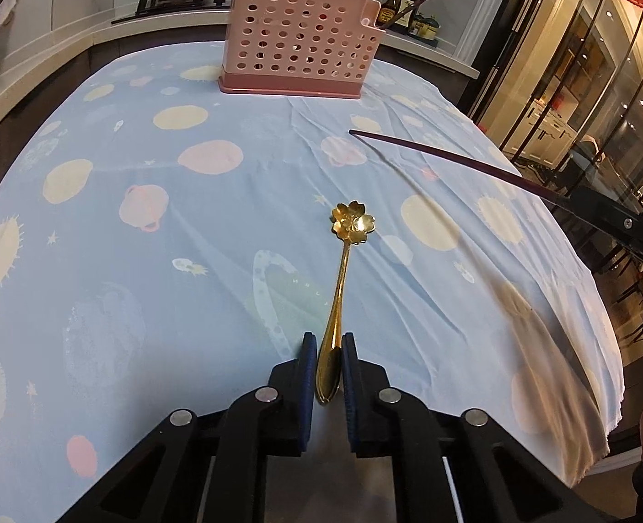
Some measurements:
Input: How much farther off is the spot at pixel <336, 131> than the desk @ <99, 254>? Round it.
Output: About 5 inches.
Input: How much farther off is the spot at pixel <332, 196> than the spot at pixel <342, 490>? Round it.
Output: About 4 inches.
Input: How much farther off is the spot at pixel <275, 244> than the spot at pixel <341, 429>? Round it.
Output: About 2 inches.
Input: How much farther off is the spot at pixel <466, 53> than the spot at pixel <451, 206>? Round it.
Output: About 23 inches.
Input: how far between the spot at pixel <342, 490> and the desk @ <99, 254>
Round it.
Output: About 7 inches.
